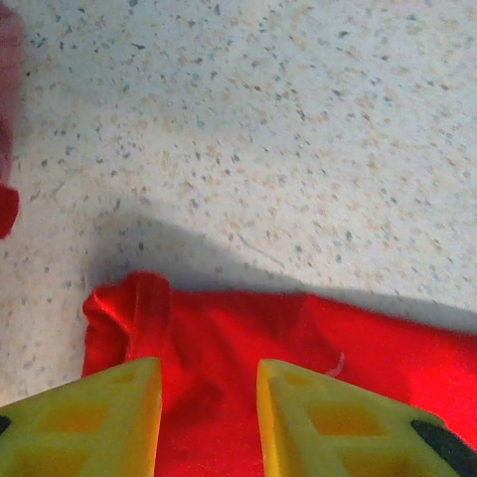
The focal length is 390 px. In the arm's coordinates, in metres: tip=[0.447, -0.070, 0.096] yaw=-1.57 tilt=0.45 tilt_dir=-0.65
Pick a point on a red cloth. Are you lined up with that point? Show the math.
Red cloth: at (209, 337)
Spot straight below the gripper: (170, 316)
Gap right in the picture ≈ 0.018 m
Gap up in the picture ≈ -0.013 m
Picture right, in the arm's axes = (cos(yaw), sin(yaw)) = (cos(-1.57), sin(-1.57)) = (0.001, -1.000)
Picture up, in the arm's axes = (-sin(yaw), cos(yaw)) = (1.000, 0.001)
Move = gap right × picture right + gap up × picture up = 0.018 × (0.001, -1.000) + (-0.013) × (1.000, 0.001) = (-0.013, -0.018) m
New position = tip + move = (0.447, -0.070) + (-0.013, -0.018) = (0.434, -0.088) m
Length of the move = √((-0.013)² + (-0.018)²) = 0.022 m
Lined up (within 0.02 m)? 0.022 ≥ 0.02, so no
